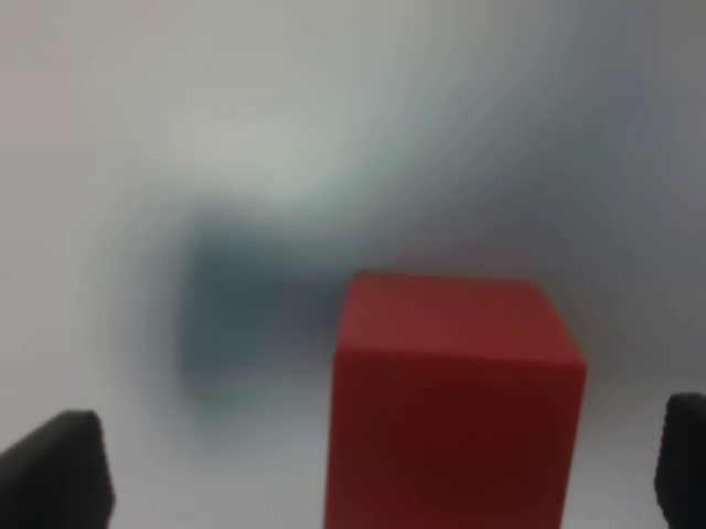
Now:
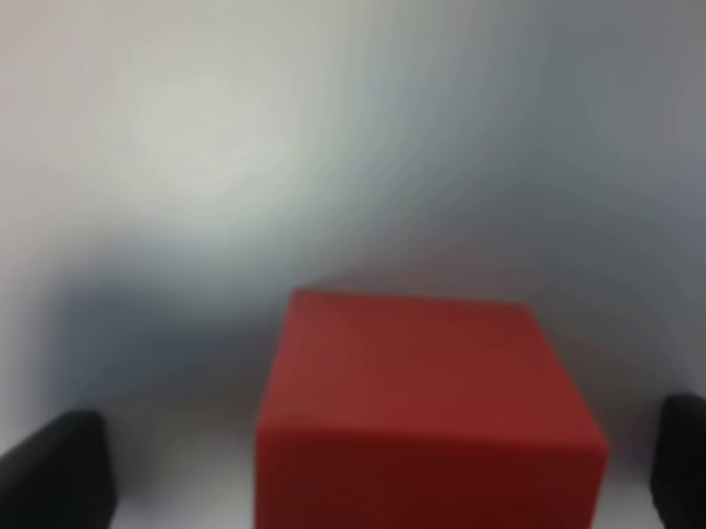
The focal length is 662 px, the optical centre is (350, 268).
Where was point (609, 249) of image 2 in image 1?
[597, 238]
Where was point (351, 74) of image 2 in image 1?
[401, 111]
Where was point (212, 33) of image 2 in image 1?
[302, 84]
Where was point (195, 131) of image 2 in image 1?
[288, 154]
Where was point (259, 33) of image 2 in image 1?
[335, 84]
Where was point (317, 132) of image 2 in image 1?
[376, 153]
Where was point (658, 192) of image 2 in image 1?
[632, 194]
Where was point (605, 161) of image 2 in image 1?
[591, 172]
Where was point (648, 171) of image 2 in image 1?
[624, 179]
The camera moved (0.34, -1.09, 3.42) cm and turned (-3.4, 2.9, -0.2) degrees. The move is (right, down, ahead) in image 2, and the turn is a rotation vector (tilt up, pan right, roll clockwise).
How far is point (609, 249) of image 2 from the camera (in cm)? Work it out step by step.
In image 1: (597, 238)
Lens distortion: small
With the camera's turn undone = (597, 238) rotated by (3.4, -2.9, 0.2) degrees = (561, 200)
Shift in y = 200 - 249 = -49 px
Pixels from centre = 200 - 268 = -68 px
Depth = (focal length * move down - pixels from centre * move ahead) / shift = (662 * (-1.09) - (-68) * 3.42) / (-49) = (-721.58 - (-232.56)) / (-49) = -489.02 / (-49) = 10.0 cm
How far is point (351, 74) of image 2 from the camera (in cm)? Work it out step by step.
In image 1: (401, 111)
Lens distortion: small
With the camera's turn undone = (401, 111) rotated by (3.4, -2.9, 0.2) degrees = (369, 69)
Shift in x = 369 - 351 = 18 px
Pixels from centre = 369 - 350 = 19 px
Depth = (focal length * move right - pixels from centre * move ahead) / shift = (662 * 0.34 - 19 * 3.42) / 18 = (225.08 - 64.98) / 18 = 160.1 / 18 = 8.9 cm
